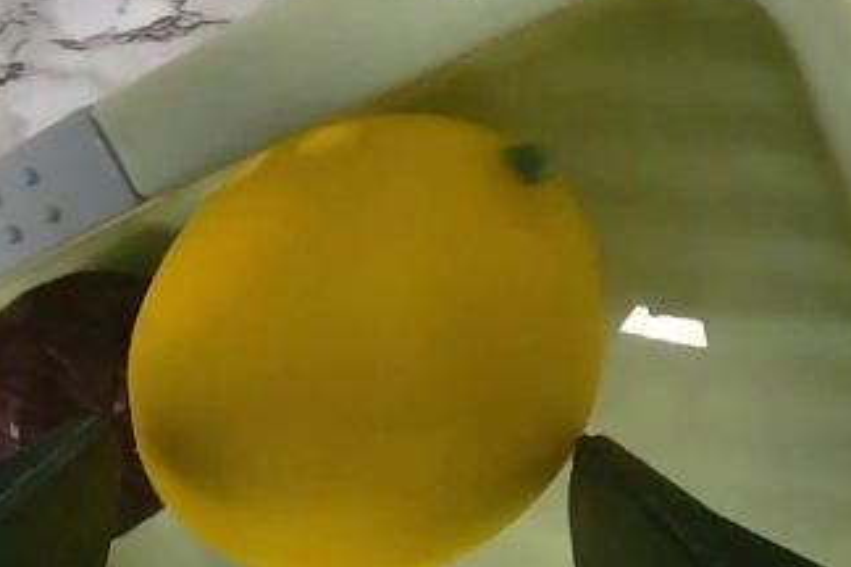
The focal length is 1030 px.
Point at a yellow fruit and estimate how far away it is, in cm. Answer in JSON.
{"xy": [369, 337], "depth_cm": 13.2}
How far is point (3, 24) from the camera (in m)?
0.20
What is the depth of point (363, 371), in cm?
13.3
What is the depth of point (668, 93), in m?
0.16
